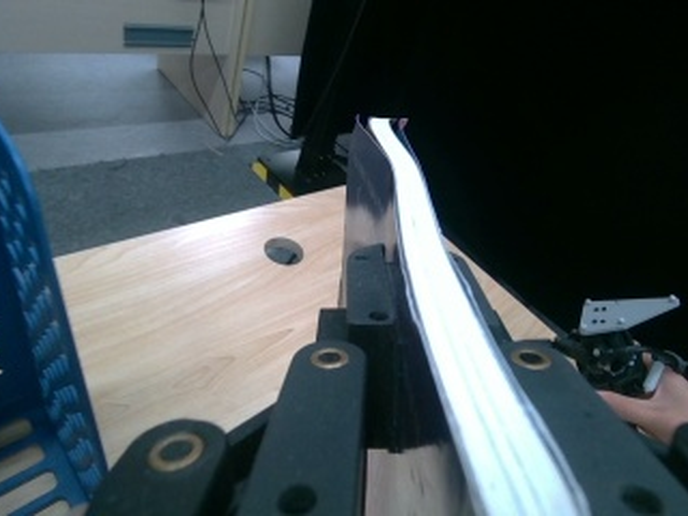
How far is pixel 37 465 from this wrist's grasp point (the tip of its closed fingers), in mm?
351

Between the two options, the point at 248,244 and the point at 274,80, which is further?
the point at 274,80

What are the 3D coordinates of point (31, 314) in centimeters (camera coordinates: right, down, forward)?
(-17.1, 3.1, 25.9)

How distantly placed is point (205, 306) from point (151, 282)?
0.06 meters

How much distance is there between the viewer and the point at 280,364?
0.46 m

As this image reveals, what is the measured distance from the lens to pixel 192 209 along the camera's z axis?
4.900 ft

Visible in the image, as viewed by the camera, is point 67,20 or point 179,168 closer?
point 67,20

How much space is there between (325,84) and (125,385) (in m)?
1.37

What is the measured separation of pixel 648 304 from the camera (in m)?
0.43

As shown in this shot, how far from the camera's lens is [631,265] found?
1.18 metres

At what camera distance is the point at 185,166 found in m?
1.65

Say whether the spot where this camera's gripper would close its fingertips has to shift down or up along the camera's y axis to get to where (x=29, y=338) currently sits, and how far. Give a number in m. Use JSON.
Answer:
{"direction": "down", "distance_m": 0.043}

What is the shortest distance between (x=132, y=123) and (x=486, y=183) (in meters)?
1.29

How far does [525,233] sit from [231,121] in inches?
46.03

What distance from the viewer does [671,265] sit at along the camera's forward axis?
1099mm

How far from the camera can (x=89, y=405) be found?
21.7cm

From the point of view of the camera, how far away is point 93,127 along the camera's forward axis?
1.65m

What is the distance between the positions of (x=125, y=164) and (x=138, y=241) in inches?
46.48

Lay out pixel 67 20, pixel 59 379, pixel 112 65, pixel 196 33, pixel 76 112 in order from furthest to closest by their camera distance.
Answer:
pixel 112 65 → pixel 76 112 → pixel 196 33 → pixel 67 20 → pixel 59 379

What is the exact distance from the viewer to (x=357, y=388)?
66 mm

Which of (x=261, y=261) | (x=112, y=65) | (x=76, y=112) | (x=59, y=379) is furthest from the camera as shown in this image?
(x=112, y=65)

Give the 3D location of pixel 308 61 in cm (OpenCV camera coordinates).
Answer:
(-11.5, -63.9, 151.5)

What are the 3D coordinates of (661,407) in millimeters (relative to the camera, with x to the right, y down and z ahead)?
(294, 139, 422)

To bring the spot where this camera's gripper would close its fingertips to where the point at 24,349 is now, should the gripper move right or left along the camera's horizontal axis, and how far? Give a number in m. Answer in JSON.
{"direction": "left", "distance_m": 0.230}

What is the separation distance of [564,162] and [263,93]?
1.36 meters

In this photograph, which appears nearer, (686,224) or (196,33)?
(686,224)

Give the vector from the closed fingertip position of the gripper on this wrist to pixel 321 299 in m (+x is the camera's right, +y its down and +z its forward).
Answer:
(-0.038, 0.041, 0.425)
